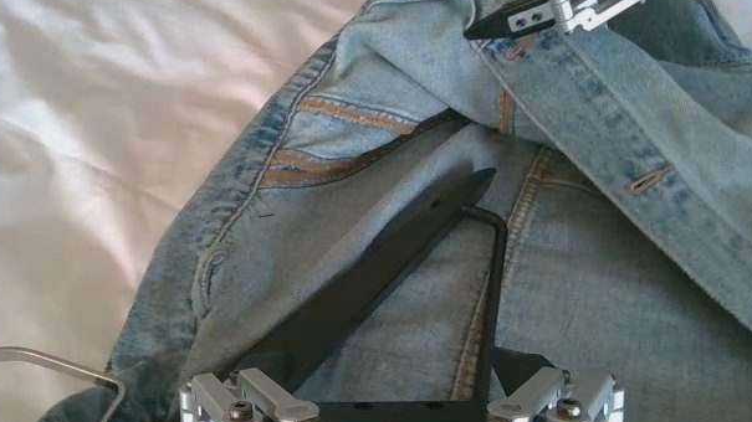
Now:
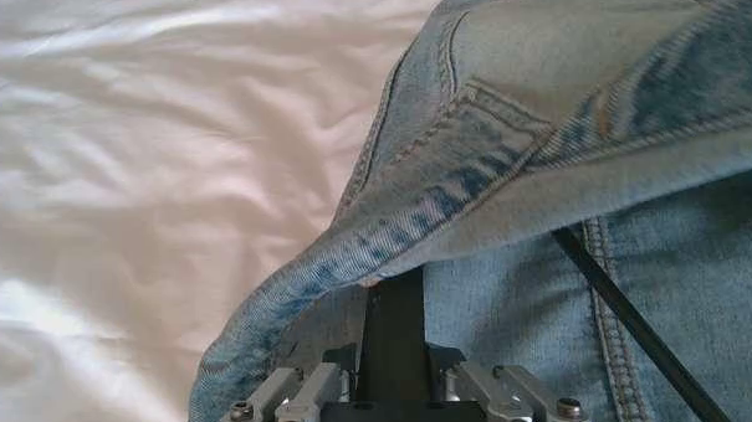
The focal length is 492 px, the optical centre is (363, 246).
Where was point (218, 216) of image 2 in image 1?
[225, 111]
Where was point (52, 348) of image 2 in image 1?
[49, 161]
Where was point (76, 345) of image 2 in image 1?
[69, 164]
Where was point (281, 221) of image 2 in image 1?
hidden
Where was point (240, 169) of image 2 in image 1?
[259, 83]
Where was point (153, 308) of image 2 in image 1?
[142, 159]
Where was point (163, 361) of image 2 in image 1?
[132, 199]
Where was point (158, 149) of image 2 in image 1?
[200, 45]
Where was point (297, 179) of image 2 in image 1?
hidden
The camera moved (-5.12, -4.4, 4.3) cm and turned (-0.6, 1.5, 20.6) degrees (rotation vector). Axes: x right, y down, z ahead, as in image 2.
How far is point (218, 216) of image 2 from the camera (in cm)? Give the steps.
Same point in image 1: (225, 111)
Lens distortion: small
Without the rotation = (225, 111) rotated by (0.6, -1.5, -20.6) degrees = (171, 165)
Parallax in y = 165 - 216 = -51 px
Pixels from centre = 165 - 246 = -81 px
Depth = (focal length · move down - pixels from centre · move ahead) / parallax = (492 · (-4.4) - (-81) · 4.3) / (-51) = (-2164.8 - (-348.3)) / (-51) = -1816.5 / (-51) = 35.6 cm
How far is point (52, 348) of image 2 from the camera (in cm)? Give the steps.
Same point in image 1: (49, 161)
Lens distortion: small
Without the rotation = (49, 161) rotated by (0.6, -1.5, -20.6) degrees = (20, 275)
Parallax in y = 275 - 348 = -73 px
Pixels from centre = 275 - 246 = 29 px
Depth = (focal length · move down - pixels from centre · move ahead) / parallax = (492 · (-4.4) - 29 · 4.3) / (-73) = (-2164.8 - 124.7) / (-73) = -2289.5 / (-73) = 31.4 cm
